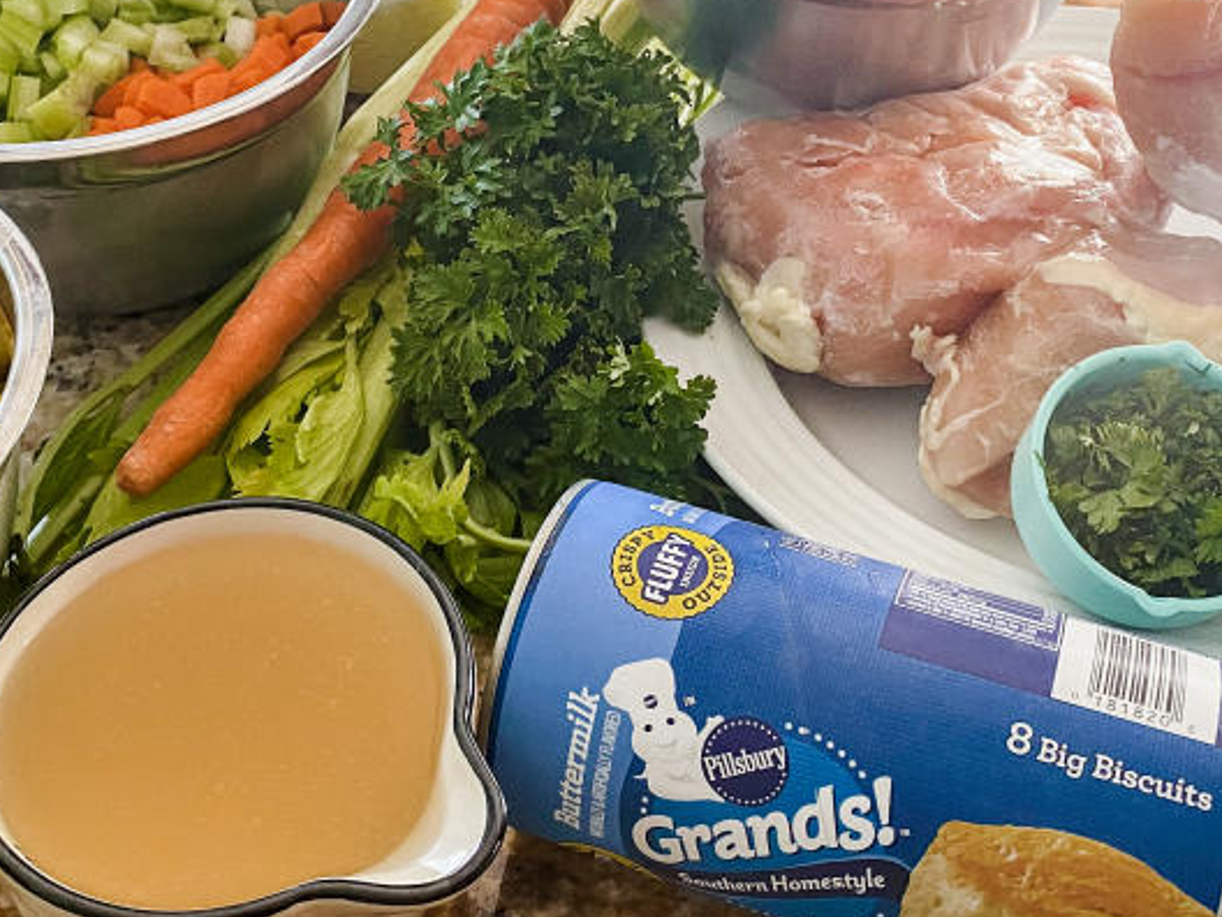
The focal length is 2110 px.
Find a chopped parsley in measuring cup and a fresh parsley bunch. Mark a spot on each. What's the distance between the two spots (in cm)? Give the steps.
Chopped parsley in measuring cup: at (1169, 485), depth ~ 48.1 cm
Fresh parsley bunch: at (549, 262), depth ~ 51.8 cm
Offset across the image ~ 15.0 cm
Depth offset = 51.8 - 48.1 = 3.7 cm
Total distance = sqrt(offset across the image**2 + depth offset**2) = sqrt(15.0**2 + 3.7**2) = 15.4 cm
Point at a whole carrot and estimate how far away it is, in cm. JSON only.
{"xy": [343, 221], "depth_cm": 56.8}
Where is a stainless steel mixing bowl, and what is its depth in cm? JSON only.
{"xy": [109, 179], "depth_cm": 53.5}
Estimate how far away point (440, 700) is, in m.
0.425
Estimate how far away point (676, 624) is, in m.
0.425
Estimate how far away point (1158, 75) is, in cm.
54.5
